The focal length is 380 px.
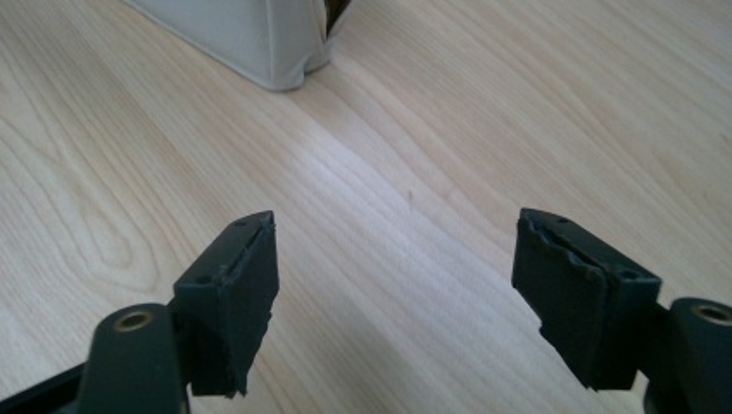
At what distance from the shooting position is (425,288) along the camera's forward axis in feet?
0.505

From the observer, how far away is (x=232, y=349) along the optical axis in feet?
0.221

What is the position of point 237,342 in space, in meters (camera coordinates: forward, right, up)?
(0.069, -0.024, -0.025)

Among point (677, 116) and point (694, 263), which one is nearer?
point (694, 263)

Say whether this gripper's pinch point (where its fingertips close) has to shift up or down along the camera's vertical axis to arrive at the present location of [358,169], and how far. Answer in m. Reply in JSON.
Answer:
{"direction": "up", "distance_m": 0.023}

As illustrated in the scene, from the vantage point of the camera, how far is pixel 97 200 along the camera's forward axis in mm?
143

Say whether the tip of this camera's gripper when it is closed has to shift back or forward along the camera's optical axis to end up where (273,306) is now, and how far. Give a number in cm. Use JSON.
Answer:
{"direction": "forward", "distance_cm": 2.7}

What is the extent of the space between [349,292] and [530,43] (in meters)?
0.197

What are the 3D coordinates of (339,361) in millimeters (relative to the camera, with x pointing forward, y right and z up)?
(136, -9, -56)

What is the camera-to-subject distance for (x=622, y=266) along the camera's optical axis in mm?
69

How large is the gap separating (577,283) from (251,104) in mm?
153

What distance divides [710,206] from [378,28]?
0.209 meters

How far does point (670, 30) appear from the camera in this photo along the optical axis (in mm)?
273

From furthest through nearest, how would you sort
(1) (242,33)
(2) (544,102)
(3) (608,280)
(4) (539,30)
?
(4) (539,30)
(2) (544,102)
(1) (242,33)
(3) (608,280)

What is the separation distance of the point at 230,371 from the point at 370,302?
0.275ft

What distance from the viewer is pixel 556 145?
20.3cm

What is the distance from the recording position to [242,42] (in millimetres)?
160

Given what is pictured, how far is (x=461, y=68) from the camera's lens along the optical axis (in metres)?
0.214

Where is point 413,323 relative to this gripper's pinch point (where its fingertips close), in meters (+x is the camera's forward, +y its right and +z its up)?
(0.034, 0.010, -0.039)

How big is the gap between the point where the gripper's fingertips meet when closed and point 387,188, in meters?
0.060

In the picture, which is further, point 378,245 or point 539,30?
point 539,30

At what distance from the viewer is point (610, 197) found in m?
0.195

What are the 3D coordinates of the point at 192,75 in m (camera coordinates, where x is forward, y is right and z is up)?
(0.176, -0.081, 0.062)

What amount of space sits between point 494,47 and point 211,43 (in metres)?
0.161

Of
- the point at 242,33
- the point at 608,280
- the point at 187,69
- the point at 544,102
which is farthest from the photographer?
the point at 544,102

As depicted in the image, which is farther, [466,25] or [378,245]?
[466,25]

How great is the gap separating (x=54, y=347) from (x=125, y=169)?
67mm
